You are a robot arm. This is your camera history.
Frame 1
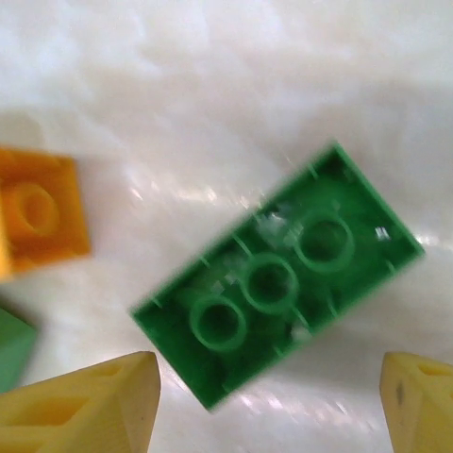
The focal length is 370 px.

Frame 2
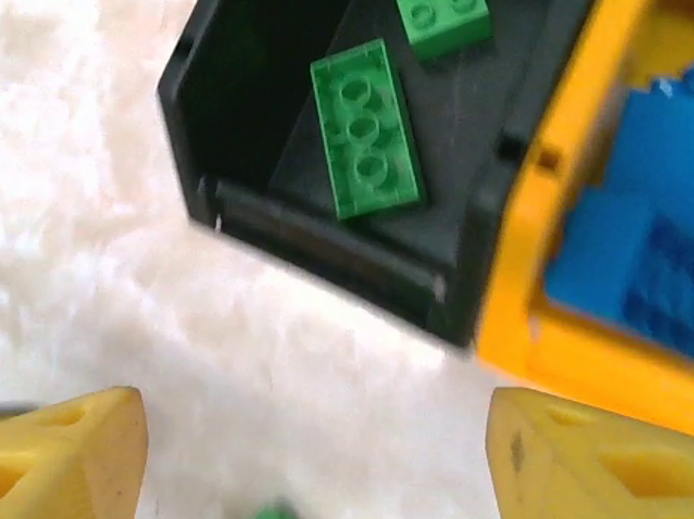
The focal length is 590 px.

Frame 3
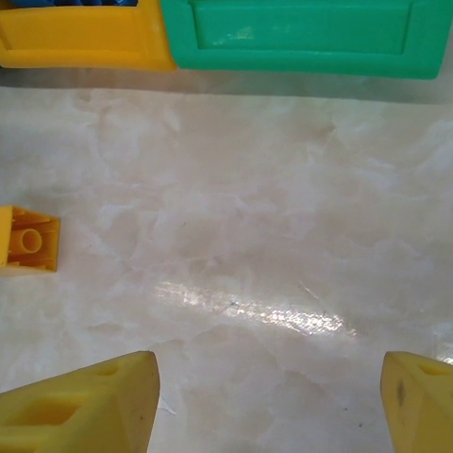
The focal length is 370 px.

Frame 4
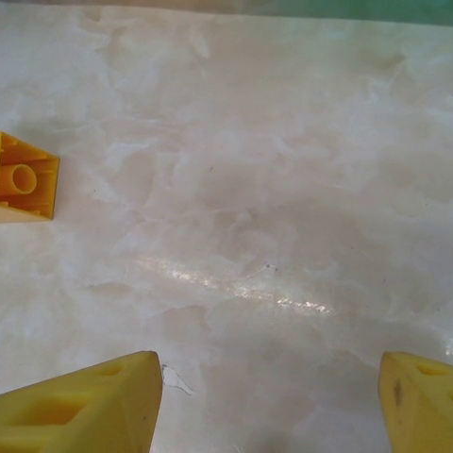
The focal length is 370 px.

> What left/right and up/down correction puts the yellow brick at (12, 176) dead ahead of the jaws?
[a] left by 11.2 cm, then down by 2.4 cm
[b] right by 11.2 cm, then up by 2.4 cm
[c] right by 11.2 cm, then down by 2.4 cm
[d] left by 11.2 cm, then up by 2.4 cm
d
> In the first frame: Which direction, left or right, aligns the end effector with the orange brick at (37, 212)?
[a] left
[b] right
a
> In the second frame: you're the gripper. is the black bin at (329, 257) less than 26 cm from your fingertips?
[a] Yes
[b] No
a
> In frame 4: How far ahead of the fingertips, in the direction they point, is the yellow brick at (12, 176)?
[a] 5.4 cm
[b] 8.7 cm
b
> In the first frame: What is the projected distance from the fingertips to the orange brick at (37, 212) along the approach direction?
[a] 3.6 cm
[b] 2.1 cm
b
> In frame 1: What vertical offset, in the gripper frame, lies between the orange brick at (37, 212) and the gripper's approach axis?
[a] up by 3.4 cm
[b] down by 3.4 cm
a
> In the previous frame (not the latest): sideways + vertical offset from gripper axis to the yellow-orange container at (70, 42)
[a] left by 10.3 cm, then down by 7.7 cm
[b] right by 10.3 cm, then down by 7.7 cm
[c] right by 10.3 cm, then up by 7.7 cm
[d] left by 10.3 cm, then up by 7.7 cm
d
